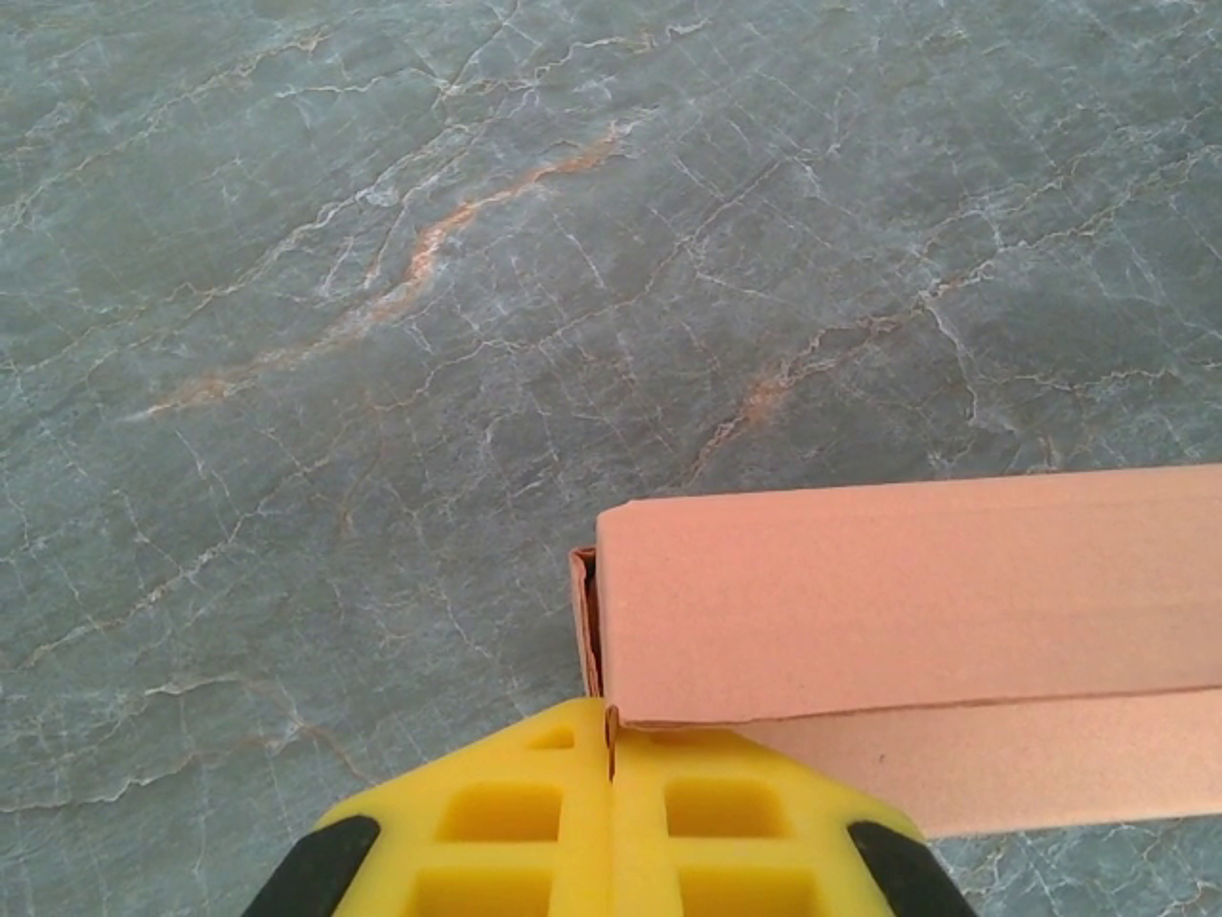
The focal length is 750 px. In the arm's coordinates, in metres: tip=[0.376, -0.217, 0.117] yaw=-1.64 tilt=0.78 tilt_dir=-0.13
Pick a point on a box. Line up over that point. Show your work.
Box: pixel (990, 654)
Where the gripper would land: (594, 728)
Error right in the image ≈ 0.043 m
Error up in the image ≈ 0.009 m
Image right, in the arm's axes = (cos(yaw), sin(yaw)) = (cos(-1.64), sin(-1.64)) = (-0.069, -0.998)
Image up, in the arm's axes = (-sin(yaw), cos(yaw)) = (0.998, -0.069)
Move = error right · image right + error up · image up = 0.043 · (-0.069, -0.998) + 0.009 · (0.998, -0.069) = (0.006, -0.044) m
Target = tip + move = (0.376, -0.217) + (0.006, -0.044) = (0.382, -0.261) m
Distance to move = √(0.006² + (-0.044)²) = 0.044 m
Lined up before the move (within 0.02 m)? 0.044 ≥ 0.02, so no
